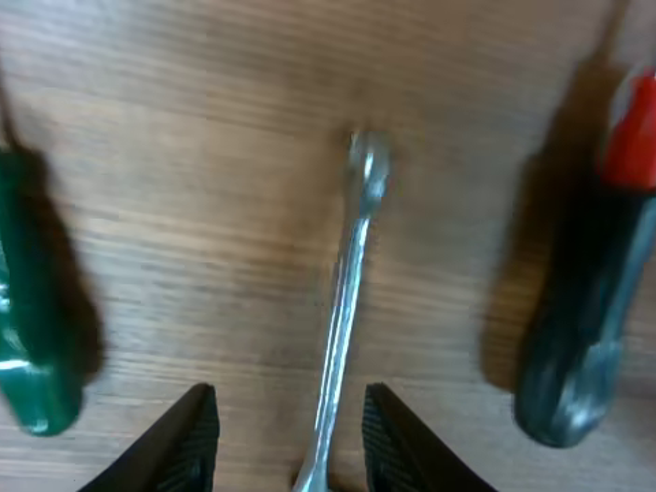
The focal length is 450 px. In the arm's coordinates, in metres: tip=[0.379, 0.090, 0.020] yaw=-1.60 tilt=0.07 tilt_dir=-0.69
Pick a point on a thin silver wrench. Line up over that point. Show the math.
Thin silver wrench: pixel (345, 274)
Going straight down, the gripper lands at: (286, 326)
Error right in the picture ≈ 0.016 m
Error up in the picture ≈ 0.016 m
Picture right, in the arm's axes = (cos(yaw), sin(yaw)) = (cos(-1.60), sin(-1.60)) = (-0.029, -1.000)
Picture up, in the arm's axes = (-sin(yaw), cos(yaw)) = (1.000, -0.029)
Move = error right · picture right + error up · picture up = 0.016 · (-0.029, -1.000) + 0.016 · (1.000, -0.029) = (0.016, -0.016) m
New position = tip + move = (0.379, 0.090) + (0.016, -0.016) = (0.395, 0.074) m
Length of the move = √(0.016² + (-0.016)²) = 0.023 m
Lined up to begin with (within 0.02 m)? 0.023 ≥ 0.02, so no
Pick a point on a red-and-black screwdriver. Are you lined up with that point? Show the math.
Red-and-black screwdriver: pixel (595, 308)
Going straight down, the gripper lands at: (286, 326)
Error right in the picture ≈ 0.074 m
Error up in the picture ≈ 0.014 m
Picture right, in the arm's axes = (cos(yaw), sin(yaw)) = (cos(-1.60), sin(-1.60)) = (-0.029, -1.000)
Picture up, in the arm's axes = (-sin(yaw), cos(yaw)) = (1.000, -0.029)
Move = error right · picture right + error up · picture up = 0.074 · (-0.029, -1.000) + 0.014 · (1.000, -0.029) = (0.012, -0.074) m
New position = tip + move = (0.379, 0.090) + (0.012, -0.074) = (0.391, 0.016) m
Length of the move = √(0.012² + (-0.074)²) = 0.075 m
Lined up (within 0.02 m)? 0.075 ≥ 0.02, so no
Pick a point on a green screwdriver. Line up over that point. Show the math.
Green screwdriver: pixel (14, 308)
Going straight down, the gripper lands at: (286, 326)
Error right in the picture ≈ -0.062 m
Error up in the picture ≈ 0.015 m
Picture right, in the arm's axes = (cos(yaw), sin(yaw)) = (cos(-1.60), sin(-1.60)) = (-0.029, -1.000)
Picture up, in the arm's axes = (-sin(yaw), cos(yaw)) = (1.000, -0.029)
Move = error right · picture right + error up · picture up = -0.062 · (-0.029, -1.000) + 0.015 · (1.000, -0.029) = (0.017, 0.062) m
New position = tip + move = (0.379, 0.090) + (0.017, 0.062) = (0.396, 0.152) m
Length of the move = √(0.017² + 0.062²) = 0.064 m
Lined up to begin with (within 0.02 m)? 0.064 ≥ 0.02, so no
